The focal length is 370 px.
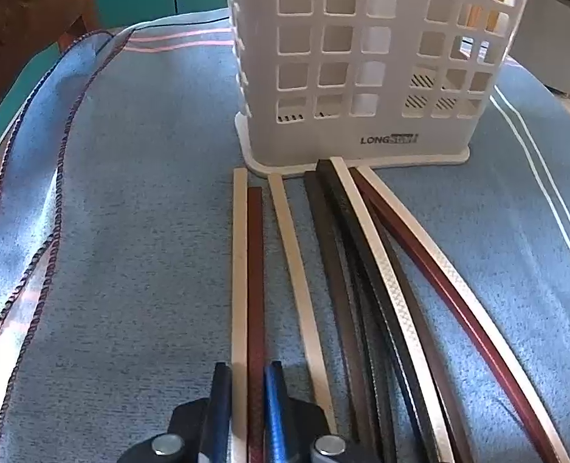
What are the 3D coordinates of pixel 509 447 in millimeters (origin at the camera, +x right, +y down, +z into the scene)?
(97, 84, 115)

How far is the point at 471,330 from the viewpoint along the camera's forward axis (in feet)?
0.476

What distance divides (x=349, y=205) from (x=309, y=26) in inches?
3.47

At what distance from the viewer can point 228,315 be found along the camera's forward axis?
148 mm

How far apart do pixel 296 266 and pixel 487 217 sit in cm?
11.7

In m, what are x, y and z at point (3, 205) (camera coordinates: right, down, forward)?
(-0.164, -0.022, 0.175)

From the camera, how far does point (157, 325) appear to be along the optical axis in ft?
0.463

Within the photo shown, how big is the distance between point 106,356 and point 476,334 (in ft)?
0.510

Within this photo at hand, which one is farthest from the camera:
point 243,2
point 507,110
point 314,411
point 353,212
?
point 507,110

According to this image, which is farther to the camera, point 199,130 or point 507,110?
point 507,110

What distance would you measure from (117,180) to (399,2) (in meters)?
0.172

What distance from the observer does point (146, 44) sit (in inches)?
11.08

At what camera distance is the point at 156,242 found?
16.8 cm

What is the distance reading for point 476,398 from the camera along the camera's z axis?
0.129 meters

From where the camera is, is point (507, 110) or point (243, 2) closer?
point (243, 2)

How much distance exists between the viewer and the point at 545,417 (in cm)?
11.9

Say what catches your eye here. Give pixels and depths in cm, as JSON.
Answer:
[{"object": "blue striped cloth", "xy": [141, 255], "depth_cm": 16.2}, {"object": "dark red chopstick", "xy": [256, 267], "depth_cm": 15.9}, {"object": "white slotted utensil holder", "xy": [378, 30], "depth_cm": 16.2}]

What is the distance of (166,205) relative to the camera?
182mm
